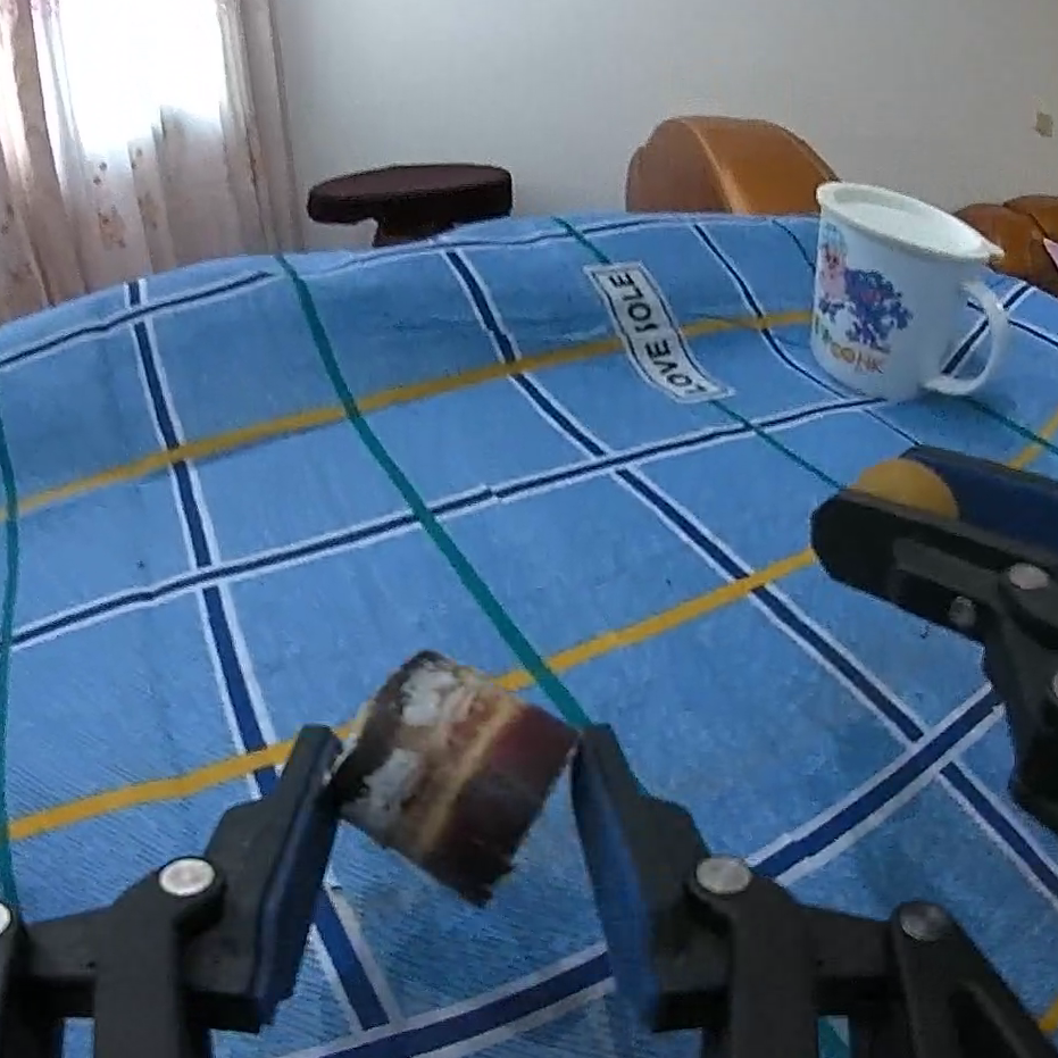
Input: Measured side to side, is the short brown chunk larger than 2 cm? True or false?
Output: True.
Input: how far the blue checked cloth at x=113, y=610 from the fruit at x=908, y=483
No need to be exact.
Output: 23 cm.
Input: Distance of the short brown chunk from the lens? No need to be exact.
Output: 10 cm.
